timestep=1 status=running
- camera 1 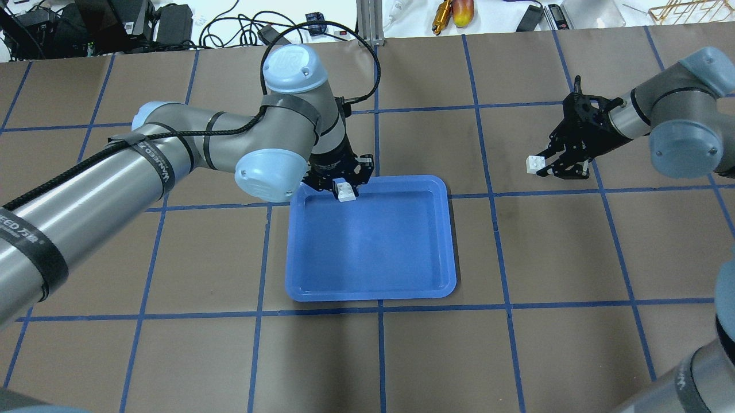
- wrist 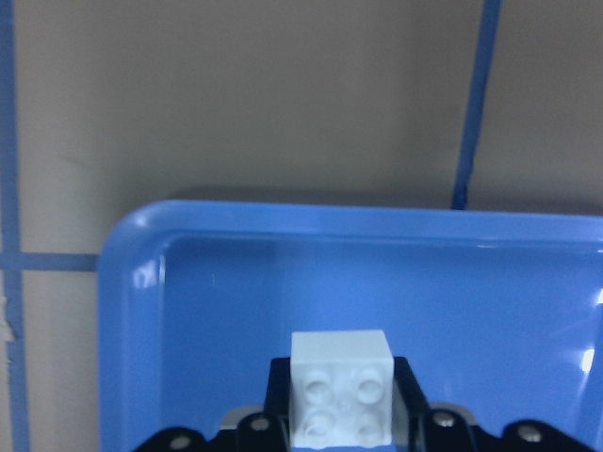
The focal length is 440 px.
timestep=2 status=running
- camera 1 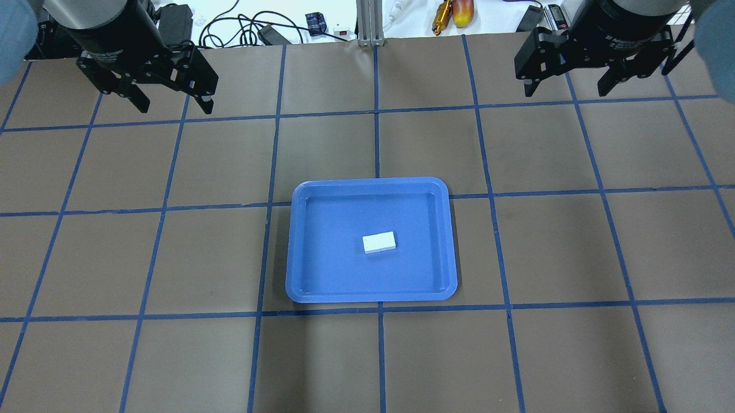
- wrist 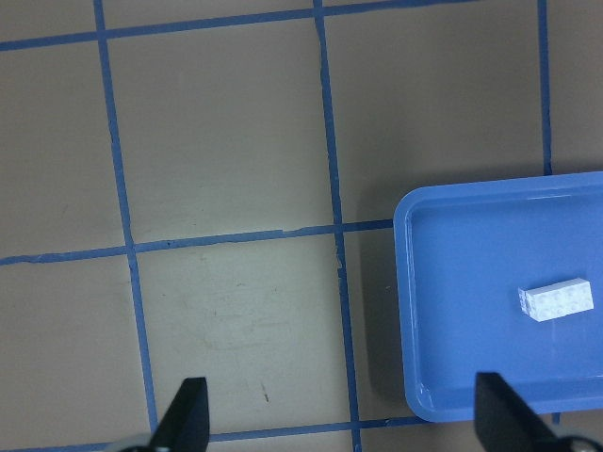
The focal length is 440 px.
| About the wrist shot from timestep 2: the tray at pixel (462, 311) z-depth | 19.9 inches |
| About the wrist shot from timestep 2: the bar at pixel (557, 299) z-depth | 19.0 inches |
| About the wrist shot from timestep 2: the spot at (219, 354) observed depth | 20.3 inches |
